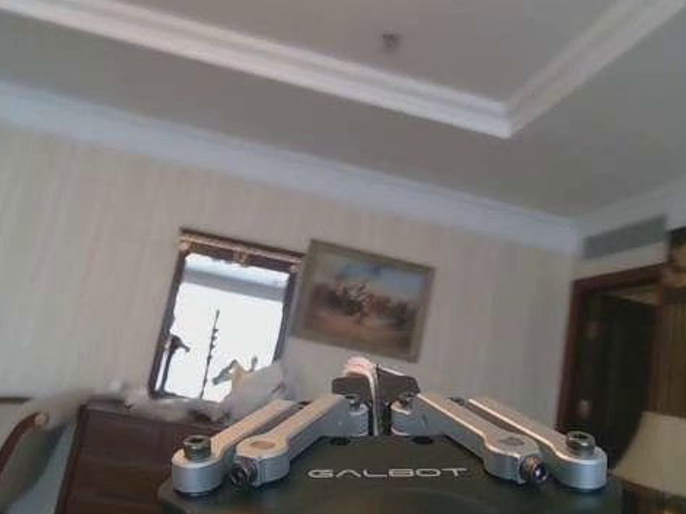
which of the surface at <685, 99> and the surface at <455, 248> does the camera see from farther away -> surface at <455, 248>
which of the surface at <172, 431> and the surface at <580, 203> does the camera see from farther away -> surface at <580, 203>
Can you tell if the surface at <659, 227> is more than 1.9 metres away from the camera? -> Yes.
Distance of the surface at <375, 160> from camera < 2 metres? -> No.
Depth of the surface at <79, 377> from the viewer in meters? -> 3.15
